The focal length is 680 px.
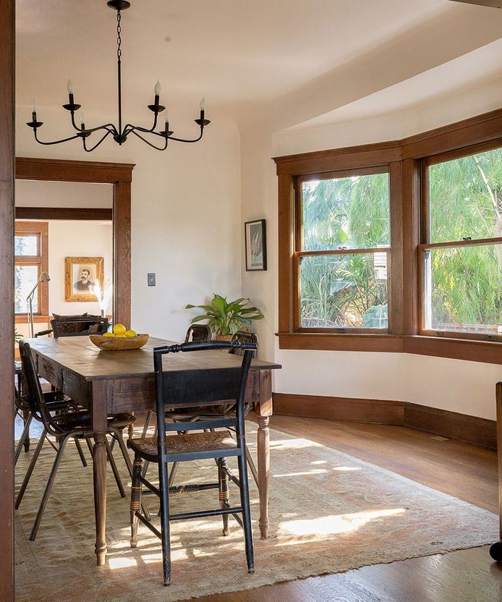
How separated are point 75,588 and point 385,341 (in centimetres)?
361

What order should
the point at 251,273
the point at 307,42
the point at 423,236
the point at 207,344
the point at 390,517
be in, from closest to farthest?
1. the point at 207,344
2. the point at 390,517
3. the point at 307,42
4. the point at 423,236
5. the point at 251,273

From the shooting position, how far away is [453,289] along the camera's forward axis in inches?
202

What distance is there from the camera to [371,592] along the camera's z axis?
8.17 feet

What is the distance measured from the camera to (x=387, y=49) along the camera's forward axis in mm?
4718

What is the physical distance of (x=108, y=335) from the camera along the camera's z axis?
3838 mm

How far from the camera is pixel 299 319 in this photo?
6.12m

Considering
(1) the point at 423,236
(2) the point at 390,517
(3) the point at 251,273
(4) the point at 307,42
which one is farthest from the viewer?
(3) the point at 251,273

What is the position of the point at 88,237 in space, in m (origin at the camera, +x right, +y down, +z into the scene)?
(-2.80, -1.09, 11.67)

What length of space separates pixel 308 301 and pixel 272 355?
601 millimetres

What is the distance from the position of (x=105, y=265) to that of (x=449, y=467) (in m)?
8.59

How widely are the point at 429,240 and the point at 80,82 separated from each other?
3.03 metres

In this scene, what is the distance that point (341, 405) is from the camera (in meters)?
5.83

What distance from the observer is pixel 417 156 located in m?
5.33

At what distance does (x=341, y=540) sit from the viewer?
3.00 metres

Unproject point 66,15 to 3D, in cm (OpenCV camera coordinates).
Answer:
(-110, -170, 403)

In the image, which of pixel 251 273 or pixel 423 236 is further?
pixel 251 273

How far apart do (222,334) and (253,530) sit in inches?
130

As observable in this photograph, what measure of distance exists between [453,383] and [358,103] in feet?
7.33

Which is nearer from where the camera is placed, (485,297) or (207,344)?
(207,344)

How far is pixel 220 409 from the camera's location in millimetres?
3534

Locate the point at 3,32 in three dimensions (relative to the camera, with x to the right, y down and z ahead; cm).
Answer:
(-65, -71, 180)

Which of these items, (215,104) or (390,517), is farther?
(215,104)
